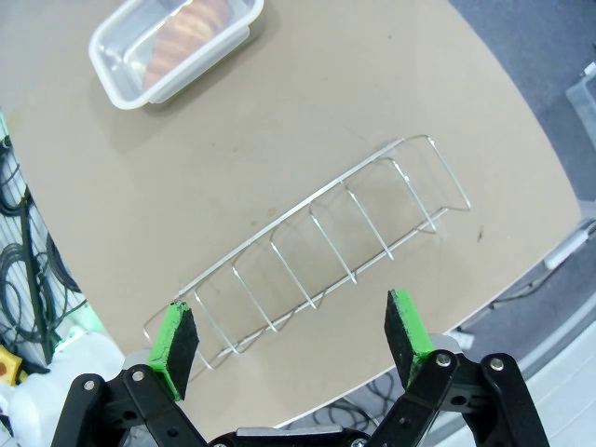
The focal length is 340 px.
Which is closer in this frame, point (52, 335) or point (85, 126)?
point (85, 126)

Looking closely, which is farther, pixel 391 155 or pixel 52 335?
pixel 52 335

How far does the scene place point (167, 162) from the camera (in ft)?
1.192

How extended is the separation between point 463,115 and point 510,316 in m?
1.231

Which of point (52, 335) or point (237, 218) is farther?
point (52, 335)

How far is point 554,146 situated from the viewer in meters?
1.094

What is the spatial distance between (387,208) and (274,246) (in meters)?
0.125

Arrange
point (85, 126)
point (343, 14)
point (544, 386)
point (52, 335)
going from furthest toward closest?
point (544, 386), point (52, 335), point (85, 126), point (343, 14)

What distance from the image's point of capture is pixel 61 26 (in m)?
0.359

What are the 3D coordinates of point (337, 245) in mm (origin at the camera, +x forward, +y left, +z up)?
(350, -41, -15)

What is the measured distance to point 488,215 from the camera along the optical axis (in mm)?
330

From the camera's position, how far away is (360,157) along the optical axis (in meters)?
0.340

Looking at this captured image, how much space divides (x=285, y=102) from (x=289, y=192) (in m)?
0.095

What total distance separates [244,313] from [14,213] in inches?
23.60

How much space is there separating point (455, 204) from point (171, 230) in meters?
0.315

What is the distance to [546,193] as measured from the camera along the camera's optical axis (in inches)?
12.49

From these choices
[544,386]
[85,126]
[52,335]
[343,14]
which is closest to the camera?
[343,14]

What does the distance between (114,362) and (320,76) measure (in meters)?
0.586

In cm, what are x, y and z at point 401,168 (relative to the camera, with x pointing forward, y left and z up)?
(33.6, -10.7, 6.5)

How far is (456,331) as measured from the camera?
1229 millimetres

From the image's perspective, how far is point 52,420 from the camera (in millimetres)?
348

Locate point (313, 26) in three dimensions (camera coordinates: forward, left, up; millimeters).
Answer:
(327, -17, 225)

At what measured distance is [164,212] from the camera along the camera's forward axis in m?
0.370
